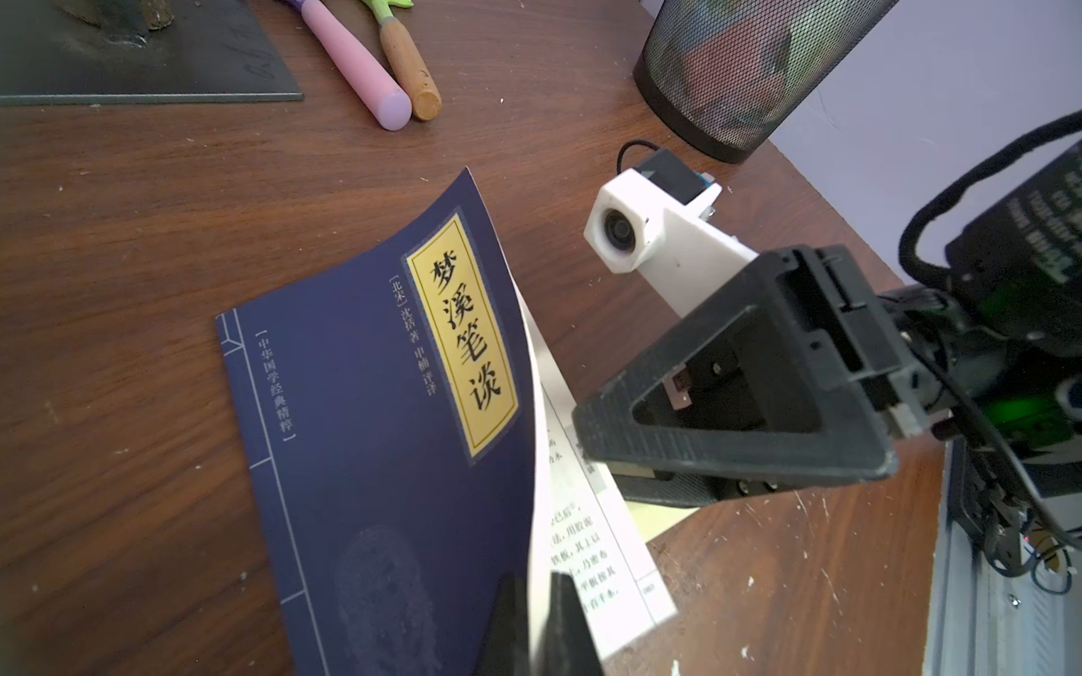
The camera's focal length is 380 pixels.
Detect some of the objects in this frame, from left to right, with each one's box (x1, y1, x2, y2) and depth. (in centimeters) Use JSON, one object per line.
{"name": "wooden handle tool", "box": [362, 0, 442, 121], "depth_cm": 27.0}
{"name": "black mesh basket", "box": [634, 0, 897, 163], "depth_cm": 42.2}

